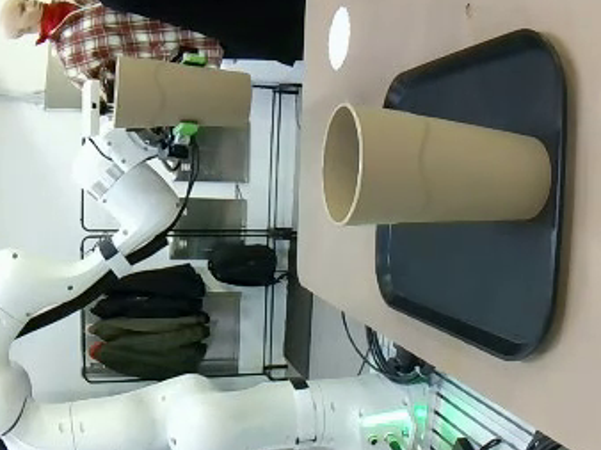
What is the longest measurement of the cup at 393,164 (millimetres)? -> 174 millimetres.
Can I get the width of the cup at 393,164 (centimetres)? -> 7.2 centimetres.
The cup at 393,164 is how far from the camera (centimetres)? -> 40.6 centimetres.
